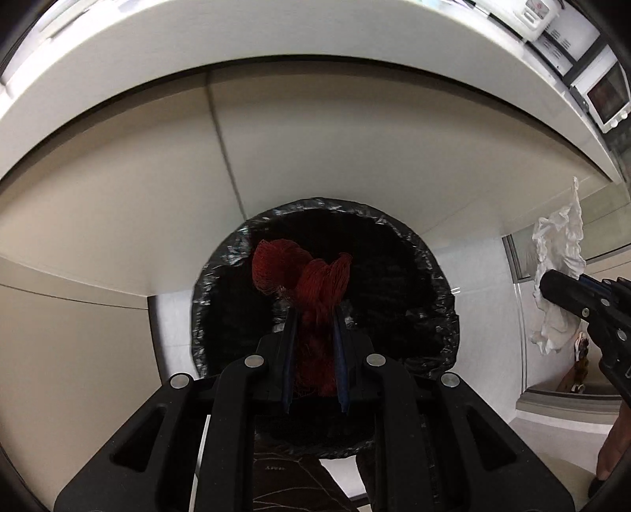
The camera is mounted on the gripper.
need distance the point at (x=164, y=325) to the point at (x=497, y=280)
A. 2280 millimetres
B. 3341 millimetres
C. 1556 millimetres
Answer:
C
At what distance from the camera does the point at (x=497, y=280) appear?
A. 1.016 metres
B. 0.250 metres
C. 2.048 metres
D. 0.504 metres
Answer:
A
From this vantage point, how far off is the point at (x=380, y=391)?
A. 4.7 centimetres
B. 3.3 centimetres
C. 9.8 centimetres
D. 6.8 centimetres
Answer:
D
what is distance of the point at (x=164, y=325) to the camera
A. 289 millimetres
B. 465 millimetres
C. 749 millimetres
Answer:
C
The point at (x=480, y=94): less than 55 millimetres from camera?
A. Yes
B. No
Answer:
B
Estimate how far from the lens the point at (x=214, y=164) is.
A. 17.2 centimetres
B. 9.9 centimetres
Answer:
A
